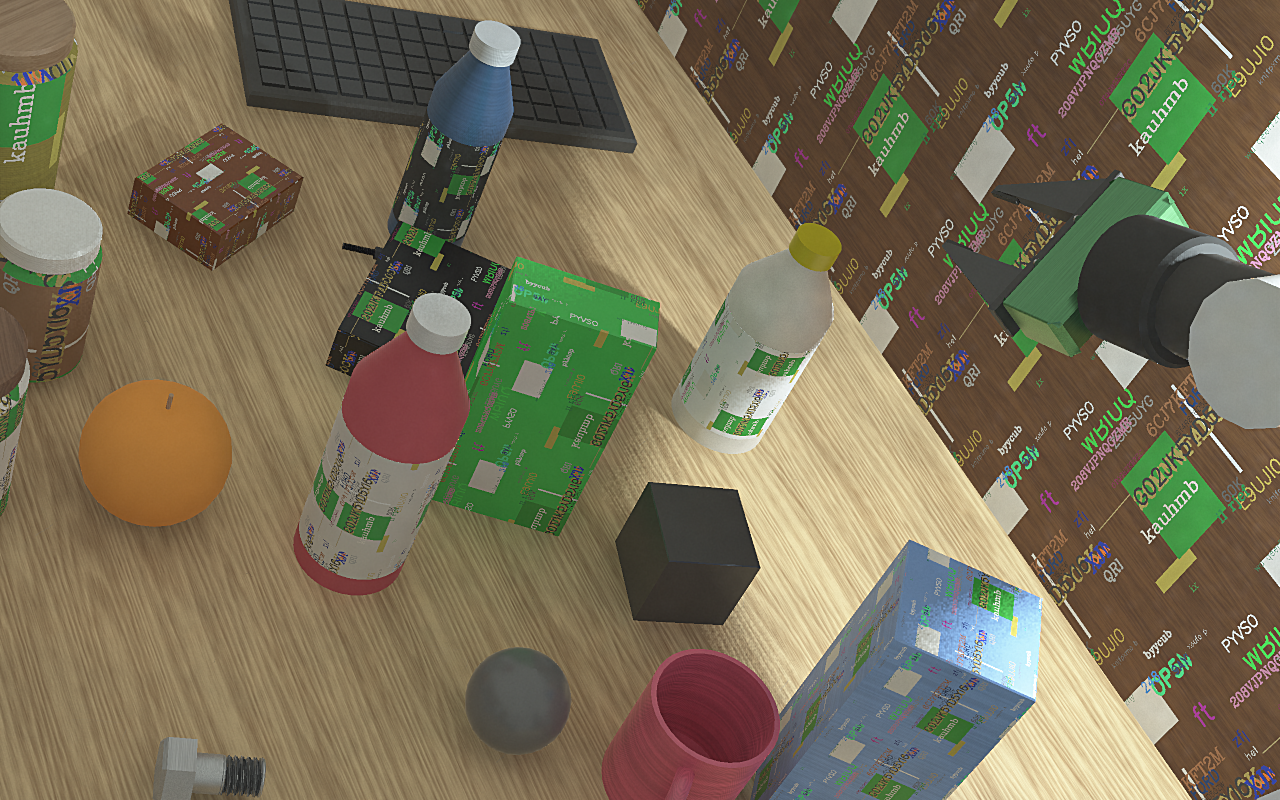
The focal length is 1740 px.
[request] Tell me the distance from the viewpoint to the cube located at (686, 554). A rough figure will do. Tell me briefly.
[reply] Maybe 1.00 meters.
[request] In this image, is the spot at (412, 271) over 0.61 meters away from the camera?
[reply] yes
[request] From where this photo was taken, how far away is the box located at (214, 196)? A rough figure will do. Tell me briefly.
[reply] About 1.11 meters from the camera.
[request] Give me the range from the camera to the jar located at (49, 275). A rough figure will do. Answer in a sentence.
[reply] The camera is 0.93 meters from the jar located at (49, 275).
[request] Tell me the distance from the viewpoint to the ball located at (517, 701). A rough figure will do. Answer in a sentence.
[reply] I'd say 0.90 meters.
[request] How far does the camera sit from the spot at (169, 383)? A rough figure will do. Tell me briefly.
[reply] About 0.94 meters from the camera.
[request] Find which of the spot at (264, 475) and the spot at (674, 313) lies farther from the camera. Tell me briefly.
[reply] The spot at (674, 313).
